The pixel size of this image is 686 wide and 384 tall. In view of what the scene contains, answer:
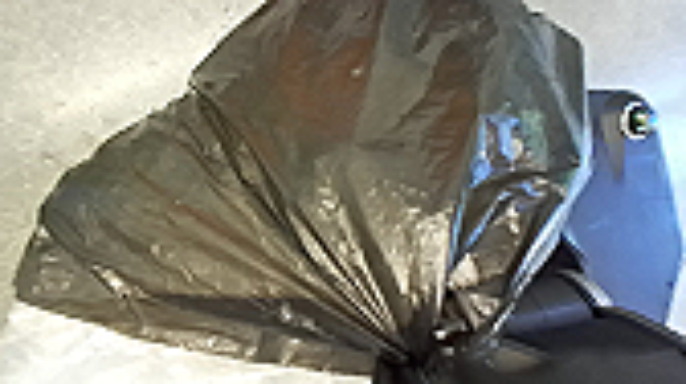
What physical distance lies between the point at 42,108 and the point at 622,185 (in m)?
0.925

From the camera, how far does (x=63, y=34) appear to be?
64.2 centimetres

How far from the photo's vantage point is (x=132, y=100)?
627mm

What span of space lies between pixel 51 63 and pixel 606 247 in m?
0.921

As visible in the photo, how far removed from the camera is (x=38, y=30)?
63.4cm

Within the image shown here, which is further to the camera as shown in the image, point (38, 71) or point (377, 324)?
point (38, 71)

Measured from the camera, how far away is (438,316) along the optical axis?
0.126 metres

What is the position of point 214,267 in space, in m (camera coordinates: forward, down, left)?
(0.150, 0.031, 0.052)

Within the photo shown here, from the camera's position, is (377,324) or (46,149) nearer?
(377,324)

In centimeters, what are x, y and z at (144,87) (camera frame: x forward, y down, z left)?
(63.1, -17.7, 33.7)

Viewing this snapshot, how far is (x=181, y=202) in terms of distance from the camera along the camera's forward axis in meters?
0.160

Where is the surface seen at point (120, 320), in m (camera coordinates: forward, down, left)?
(0.153, 0.053, 0.092)

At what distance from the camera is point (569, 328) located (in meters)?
0.357

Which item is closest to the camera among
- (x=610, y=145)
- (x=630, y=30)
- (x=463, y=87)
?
(x=463, y=87)

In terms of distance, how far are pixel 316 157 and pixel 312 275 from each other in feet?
0.148

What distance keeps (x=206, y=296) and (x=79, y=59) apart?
699mm

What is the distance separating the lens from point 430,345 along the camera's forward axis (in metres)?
0.126

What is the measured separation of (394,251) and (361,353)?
0.040 meters

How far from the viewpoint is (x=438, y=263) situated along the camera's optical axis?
0.125m

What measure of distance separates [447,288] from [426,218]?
1.01 inches

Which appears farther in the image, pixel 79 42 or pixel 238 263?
pixel 79 42

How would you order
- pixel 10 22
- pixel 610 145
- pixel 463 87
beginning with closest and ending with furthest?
1. pixel 463 87
2. pixel 610 145
3. pixel 10 22

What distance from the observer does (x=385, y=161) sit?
139mm
